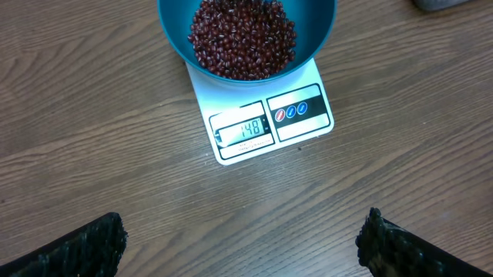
the blue bowl at 312,12 left-right relation to gripper = Right
claw tip to the display at 247,130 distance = 212 millimeters
side shift to align with the white scale at 263,116 = Right by 19 millimeters
Image-frame vertical shift to point the jaws at the blue bowl at 312,12 = Up
the blue bowl at 312,12 forward distance from tips along the tool axis = 236 millimeters
camera-to-white scale at 263,116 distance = 303 millimeters
